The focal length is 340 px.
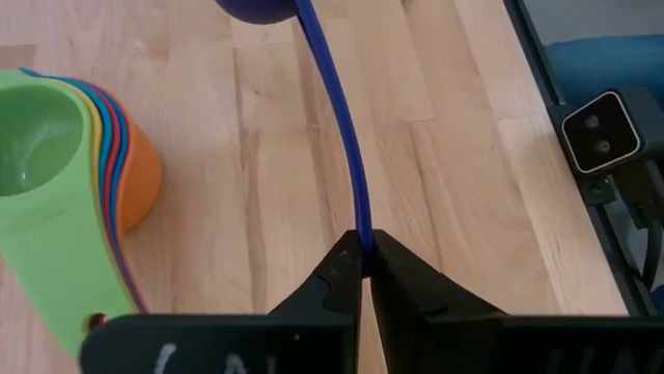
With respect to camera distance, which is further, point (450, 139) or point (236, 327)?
point (450, 139)

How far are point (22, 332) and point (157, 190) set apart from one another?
10.4cm

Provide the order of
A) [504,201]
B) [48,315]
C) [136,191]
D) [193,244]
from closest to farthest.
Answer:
1. [48,315]
2. [136,191]
3. [193,244]
4. [504,201]

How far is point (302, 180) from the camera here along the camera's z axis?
226mm

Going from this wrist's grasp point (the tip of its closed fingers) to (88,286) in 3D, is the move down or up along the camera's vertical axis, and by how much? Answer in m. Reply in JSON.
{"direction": "down", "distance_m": 0.023}

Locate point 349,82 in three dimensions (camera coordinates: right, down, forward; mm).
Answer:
(11, -81, 253)

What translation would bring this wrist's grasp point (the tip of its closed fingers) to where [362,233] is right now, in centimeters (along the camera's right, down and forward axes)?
(-0.2, -0.6, -0.9)

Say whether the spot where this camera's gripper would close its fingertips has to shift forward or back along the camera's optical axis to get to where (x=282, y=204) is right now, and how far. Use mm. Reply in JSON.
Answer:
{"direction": "forward", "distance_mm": 110}

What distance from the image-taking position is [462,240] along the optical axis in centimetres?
22.0

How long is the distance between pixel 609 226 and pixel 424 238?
0.130 m

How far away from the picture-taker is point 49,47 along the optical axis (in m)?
0.245

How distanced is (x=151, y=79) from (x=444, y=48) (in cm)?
22.6

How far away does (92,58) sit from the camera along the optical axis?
0.245 metres

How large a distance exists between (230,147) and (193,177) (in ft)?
0.104

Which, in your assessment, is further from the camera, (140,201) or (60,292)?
(140,201)

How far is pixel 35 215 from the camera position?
0.481 feet

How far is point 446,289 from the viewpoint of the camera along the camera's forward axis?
6.6 centimetres

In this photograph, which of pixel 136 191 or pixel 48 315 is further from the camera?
pixel 136 191

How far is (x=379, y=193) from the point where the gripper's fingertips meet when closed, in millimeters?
120

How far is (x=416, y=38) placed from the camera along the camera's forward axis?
27.1 centimetres

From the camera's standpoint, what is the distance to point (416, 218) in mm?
223

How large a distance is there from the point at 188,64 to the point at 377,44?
14.6 cm

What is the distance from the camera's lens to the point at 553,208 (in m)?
0.232

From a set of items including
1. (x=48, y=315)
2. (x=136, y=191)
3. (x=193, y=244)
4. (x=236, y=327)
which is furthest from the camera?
(x=193, y=244)

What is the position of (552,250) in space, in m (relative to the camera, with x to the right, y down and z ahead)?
(0.145, 0.040, 0.222)

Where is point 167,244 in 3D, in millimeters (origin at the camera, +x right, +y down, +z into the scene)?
(-103, 33, 206)

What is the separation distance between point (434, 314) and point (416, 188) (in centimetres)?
17.8
